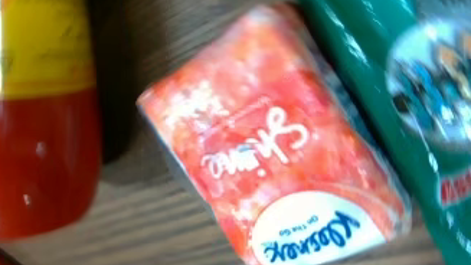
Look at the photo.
To grasp the packet near (x=293, y=179), the gripper must open about 5.0 centimeters.
The distance between the lens and the packet near (x=293, y=179) is 13.1 centimeters.
Measured end to end, the packet near (x=293, y=179) is approximately 7.2 centimeters.
